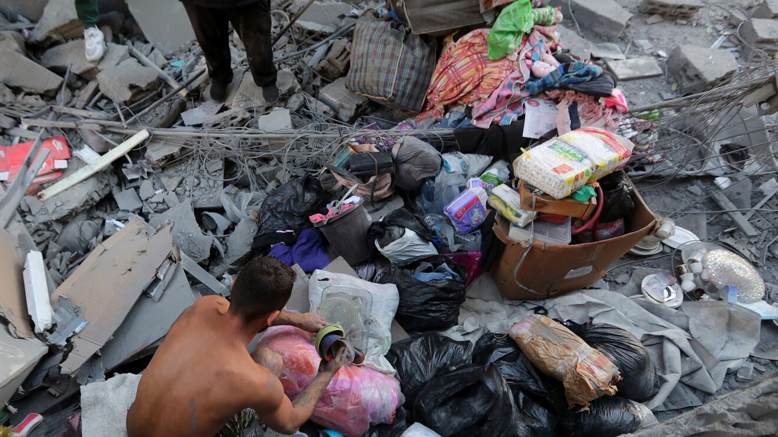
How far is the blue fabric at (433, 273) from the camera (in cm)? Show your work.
Opposite edges: (412, 275), (459, 275)
True size ~ 30.8 cm
Size in pixels = 459 - 412 = 47 px
Focal length ~ 460 px
Depth = focal length * true size / size in pixels = 460 * 30.8 / 47 = 301.4 cm
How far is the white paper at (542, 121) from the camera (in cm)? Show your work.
Opposite edges: (538, 98), (538, 138)
True size ~ 31.4 cm
Size in pixels = 138 - 98 = 40 px
Depth = focal length * true size / size in pixels = 460 * 31.4 / 40 = 361.1 cm
